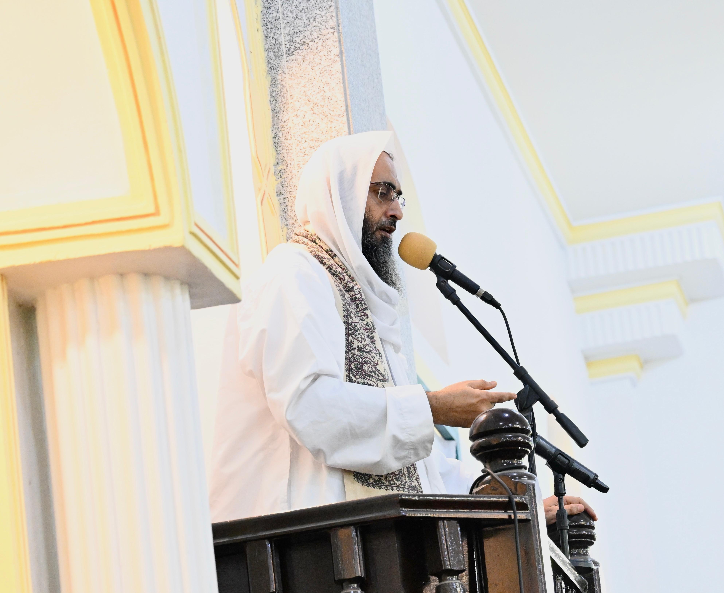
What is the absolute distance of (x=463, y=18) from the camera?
17.0 meters

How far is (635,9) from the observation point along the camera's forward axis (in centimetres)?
1745

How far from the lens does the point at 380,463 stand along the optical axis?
5742 millimetres

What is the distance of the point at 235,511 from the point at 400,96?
7.43 m

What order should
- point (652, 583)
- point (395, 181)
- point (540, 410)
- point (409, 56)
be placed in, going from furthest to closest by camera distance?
point (652, 583) → point (540, 410) → point (409, 56) → point (395, 181)

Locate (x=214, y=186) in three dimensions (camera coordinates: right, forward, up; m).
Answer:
(-0.33, 4.74, 0.25)

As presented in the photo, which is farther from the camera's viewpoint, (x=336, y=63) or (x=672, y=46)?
(x=672, y=46)

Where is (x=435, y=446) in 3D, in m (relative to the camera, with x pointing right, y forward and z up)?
(0.28, 8.13, -0.58)

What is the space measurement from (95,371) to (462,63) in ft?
43.8

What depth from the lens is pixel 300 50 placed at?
9437 mm

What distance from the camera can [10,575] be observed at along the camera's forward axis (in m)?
3.98

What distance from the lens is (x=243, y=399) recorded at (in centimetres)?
612

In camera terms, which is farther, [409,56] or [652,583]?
[652,583]

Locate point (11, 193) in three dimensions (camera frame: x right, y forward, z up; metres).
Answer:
(-0.72, 4.32, 0.21)

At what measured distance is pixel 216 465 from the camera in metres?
6.01

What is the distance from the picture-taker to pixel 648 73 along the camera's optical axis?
19.3 meters

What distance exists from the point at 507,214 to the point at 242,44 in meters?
9.42

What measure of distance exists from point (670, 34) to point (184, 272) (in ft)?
46.8

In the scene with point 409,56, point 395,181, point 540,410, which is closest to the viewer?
point 395,181

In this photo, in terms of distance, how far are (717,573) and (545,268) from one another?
4.24 meters

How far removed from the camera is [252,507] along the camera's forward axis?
5.88 m

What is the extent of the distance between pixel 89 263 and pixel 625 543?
19.2 metres
